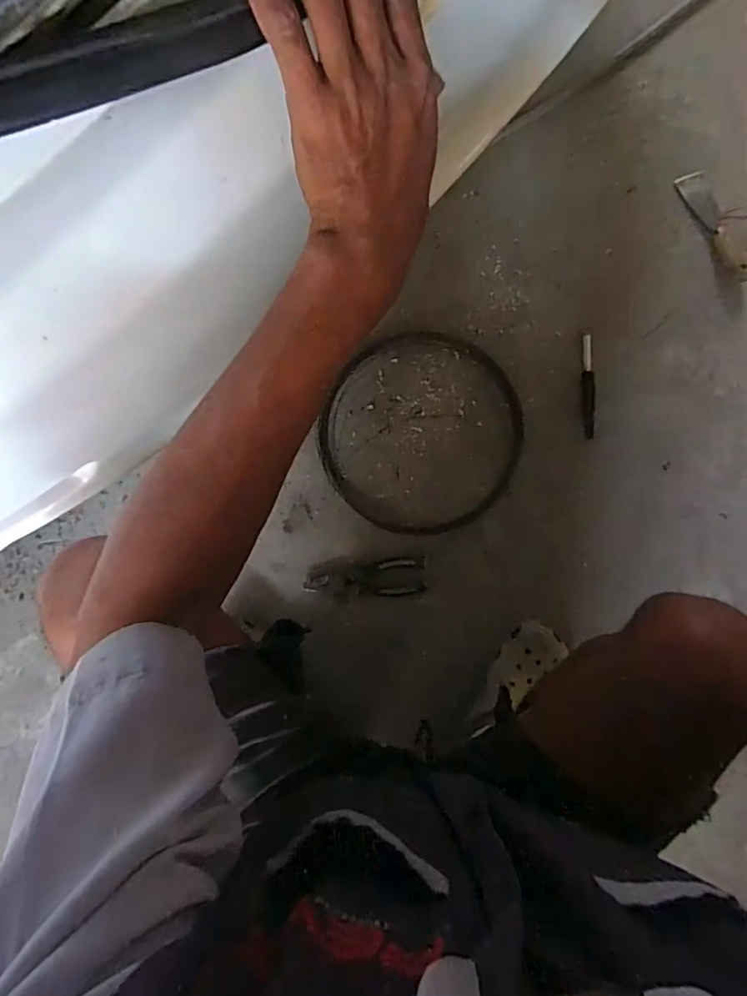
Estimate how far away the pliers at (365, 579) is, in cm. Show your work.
Edge pixels: (303, 583), (425, 575)
Physical size across the line of sight: about 17.3 cm
Apparent size = sqrt((425 - 303)^2 + (583 - 575)^2) = 122 px
Focal length: about 530 px
Distance = focal length * physical size / apparent size = 530 * 17.3 / 122 = 75.2 cm
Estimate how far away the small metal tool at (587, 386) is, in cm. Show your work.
Edge pixels: (588, 332), (587, 439)
Physical size across the line of sight: about 15.5 cm
Apparent size = sqrt((588 - 587)^2 + (439 - 332)^2) = 107 px
Distance = focal length * physical size / apparent size = 530 * 15.5 / 107 = 76.8 cm
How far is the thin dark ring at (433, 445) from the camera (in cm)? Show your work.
Edge pixels: (316, 433), (524, 433)
Physical size across the line of sight: about 30.1 cm
Apparent size = 524 - 316 = 208 px
Distance = focal length * physical size / apparent size = 530 * 30.1 / 208 = 76.7 cm
